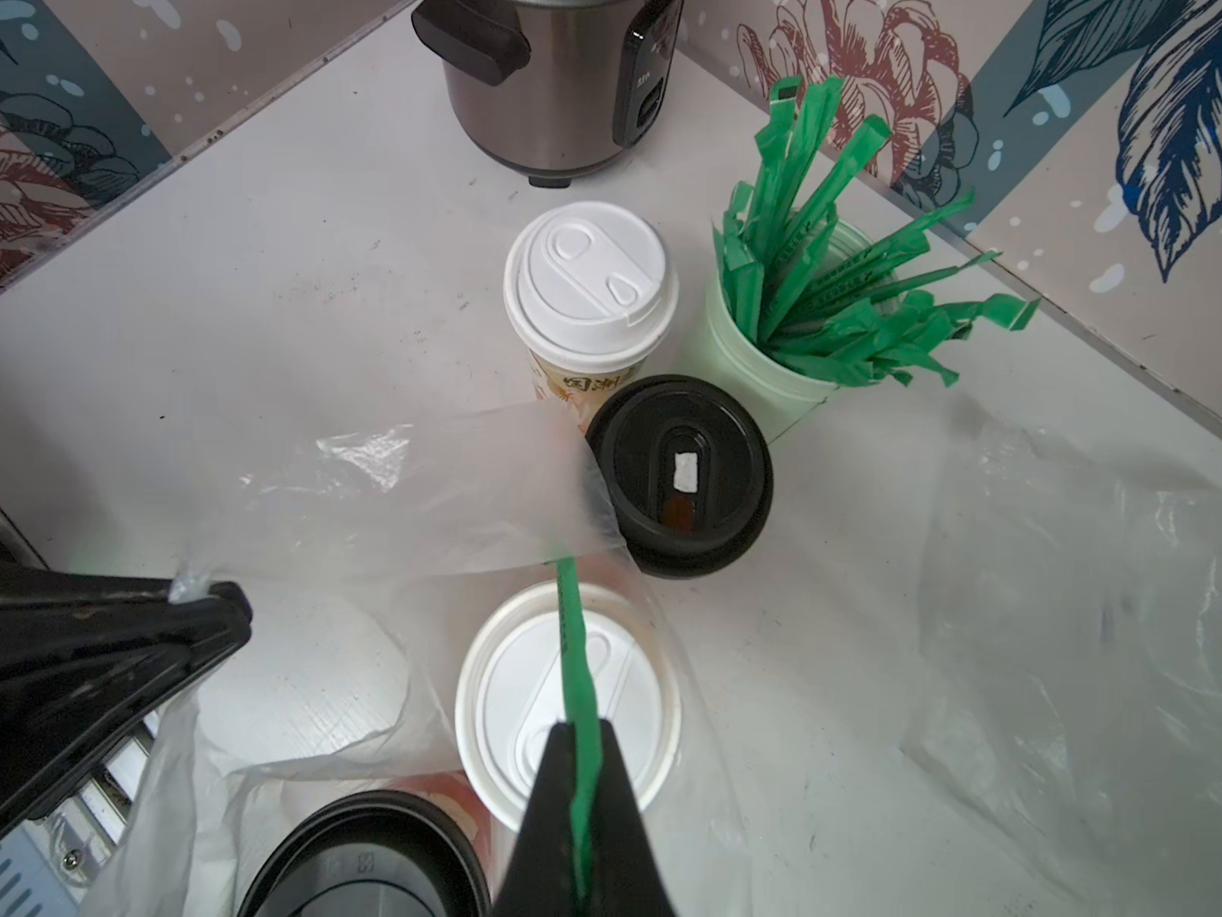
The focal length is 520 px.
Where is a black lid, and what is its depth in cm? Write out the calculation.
Pixel: (668, 415)
Edges: (611, 499), (765, 443)
Size in pixels = sqrt((765 - 611)^2 + (499 - 443)^2) = 164 px
Real size ≈ 7.3 cm
Depth = focal length * real size / size in pixels = 520 * 7.3 / 164 = 23.1 cm
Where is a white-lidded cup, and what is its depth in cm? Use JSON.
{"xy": [592, 288], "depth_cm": 24.6}
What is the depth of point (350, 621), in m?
0.367
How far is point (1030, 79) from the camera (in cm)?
41.7
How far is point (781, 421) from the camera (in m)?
0.315
